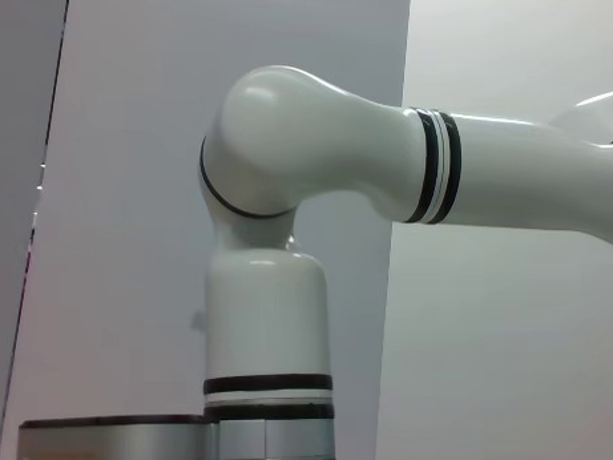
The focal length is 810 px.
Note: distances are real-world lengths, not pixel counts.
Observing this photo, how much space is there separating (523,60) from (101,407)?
2.265 m

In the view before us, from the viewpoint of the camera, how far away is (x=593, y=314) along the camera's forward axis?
2572 millimetres

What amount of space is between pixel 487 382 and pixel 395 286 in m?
0.403

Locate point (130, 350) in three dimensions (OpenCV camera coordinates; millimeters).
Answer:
(-191, 131, 890)

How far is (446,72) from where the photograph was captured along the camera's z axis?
2.767 m

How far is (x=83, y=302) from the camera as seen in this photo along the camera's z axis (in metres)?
0.891

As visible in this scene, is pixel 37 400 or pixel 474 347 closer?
pixel 37 400

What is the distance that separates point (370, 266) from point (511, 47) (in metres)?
2.091

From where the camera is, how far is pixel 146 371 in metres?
0.890

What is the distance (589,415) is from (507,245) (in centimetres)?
57.3

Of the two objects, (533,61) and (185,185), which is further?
(533,61)

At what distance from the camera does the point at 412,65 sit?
2.771 m

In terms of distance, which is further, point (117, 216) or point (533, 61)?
point (533, 61)

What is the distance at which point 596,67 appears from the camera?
277.9cm

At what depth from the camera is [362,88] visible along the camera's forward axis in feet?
3.058

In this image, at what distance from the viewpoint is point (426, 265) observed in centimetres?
259.7

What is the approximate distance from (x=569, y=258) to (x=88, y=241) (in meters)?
2.005

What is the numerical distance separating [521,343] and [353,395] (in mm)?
1764

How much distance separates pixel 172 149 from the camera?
91.1 cm

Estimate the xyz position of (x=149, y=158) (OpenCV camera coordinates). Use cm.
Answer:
(-17.6, -8.0, 90.9)

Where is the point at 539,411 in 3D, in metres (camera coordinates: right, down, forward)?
(0.714, 0.557, 2.526)
